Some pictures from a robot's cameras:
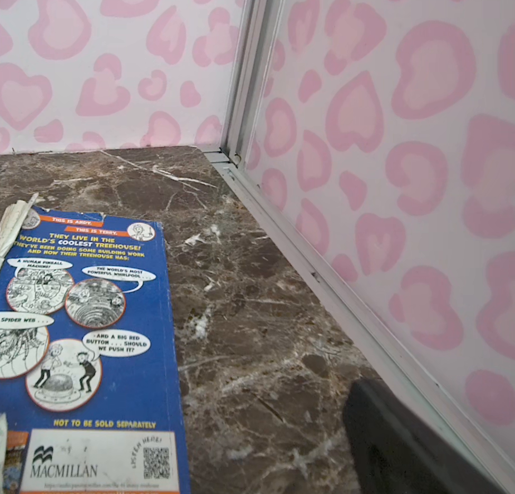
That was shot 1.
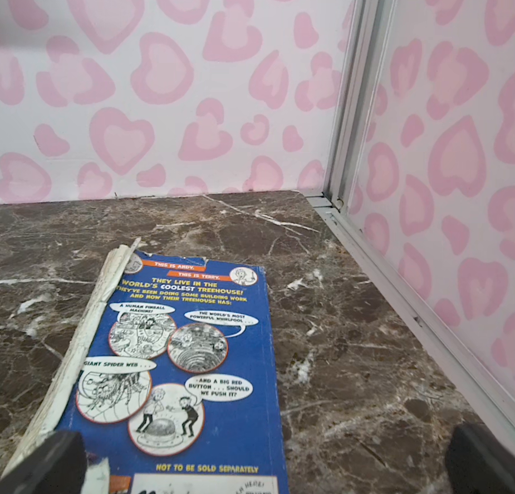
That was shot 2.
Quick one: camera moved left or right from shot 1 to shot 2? left
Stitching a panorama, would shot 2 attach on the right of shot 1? no
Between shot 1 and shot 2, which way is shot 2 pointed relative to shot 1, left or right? left
